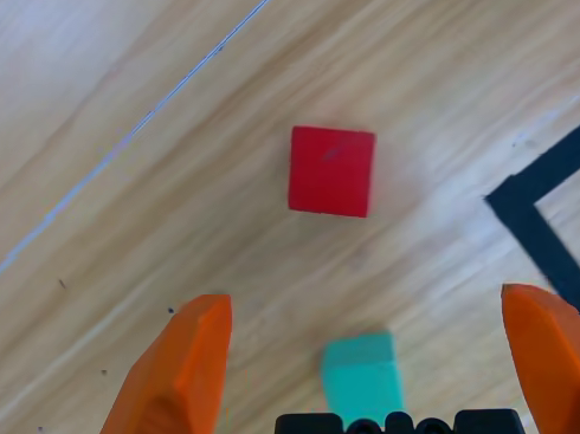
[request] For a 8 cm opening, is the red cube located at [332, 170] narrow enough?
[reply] Yep
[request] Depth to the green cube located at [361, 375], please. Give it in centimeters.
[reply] Roughly 25 cm from the viewpoint.
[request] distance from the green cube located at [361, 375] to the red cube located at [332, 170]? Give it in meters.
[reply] Just about 0.11 m.
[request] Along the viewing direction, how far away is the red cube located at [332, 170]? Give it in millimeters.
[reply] 222 mm.
